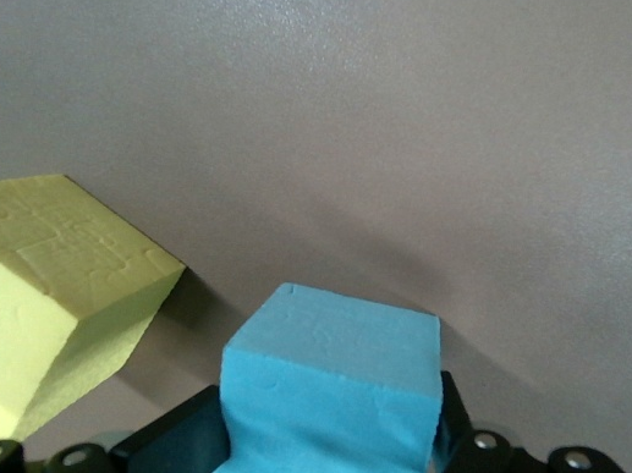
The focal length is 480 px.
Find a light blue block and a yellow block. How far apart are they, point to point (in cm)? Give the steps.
Light blue block: pixel (333, 392), depth ≈ 12.4 cm
Yellow block: pixel (66, 282), depth ≈ 14.2 cm
Gap in the image plane ≈ 8.6 cm
Depth gap = 14.2 - 12.4 = 1.8 cm
Distance = sqrt(gap in the image plane^2 + depth gap^2) = sqrt(8.6^2 + 1.8^2) = 8.8 cm
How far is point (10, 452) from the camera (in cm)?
10.3
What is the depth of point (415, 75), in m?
0.163
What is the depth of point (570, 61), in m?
0.154
